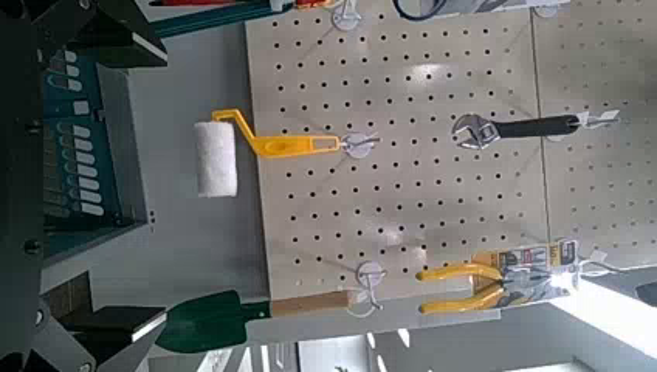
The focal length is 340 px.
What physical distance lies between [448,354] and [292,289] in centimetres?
39.2

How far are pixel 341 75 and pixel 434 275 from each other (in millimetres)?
278

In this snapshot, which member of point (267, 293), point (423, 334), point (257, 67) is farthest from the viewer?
point (423, 334)

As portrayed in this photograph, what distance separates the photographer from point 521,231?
467 millimetres

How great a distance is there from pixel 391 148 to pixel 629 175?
351mm

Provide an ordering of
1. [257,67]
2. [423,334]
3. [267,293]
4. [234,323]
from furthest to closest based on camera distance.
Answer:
[423,334] → [267,293] → [257,67] → [234,323]

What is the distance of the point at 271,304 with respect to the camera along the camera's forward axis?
1.183ft

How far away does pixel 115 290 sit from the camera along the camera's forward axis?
472 mm

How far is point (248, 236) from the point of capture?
478 millimetres

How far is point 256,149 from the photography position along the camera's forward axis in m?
0.36

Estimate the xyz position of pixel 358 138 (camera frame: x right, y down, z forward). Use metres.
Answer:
(0.038, -0.066, 0.447)

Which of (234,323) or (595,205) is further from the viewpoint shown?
(595,205)

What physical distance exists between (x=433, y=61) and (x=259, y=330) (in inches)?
17.48

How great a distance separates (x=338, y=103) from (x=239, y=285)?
293 millimetres

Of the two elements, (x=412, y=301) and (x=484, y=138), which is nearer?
(x=484, y=138)

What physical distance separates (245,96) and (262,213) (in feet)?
0.55

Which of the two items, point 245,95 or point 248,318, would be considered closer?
point 248,318

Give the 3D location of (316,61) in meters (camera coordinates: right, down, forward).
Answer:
(-0.018, -0.170, 0.447)

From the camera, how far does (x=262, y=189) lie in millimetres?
444

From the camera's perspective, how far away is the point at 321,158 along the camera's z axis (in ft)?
1.47

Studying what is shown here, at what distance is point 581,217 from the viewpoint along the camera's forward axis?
473 millimetres

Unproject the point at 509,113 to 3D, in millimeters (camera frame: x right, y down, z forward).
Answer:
(249, -104, 464)

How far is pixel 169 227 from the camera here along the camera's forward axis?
1.552ft
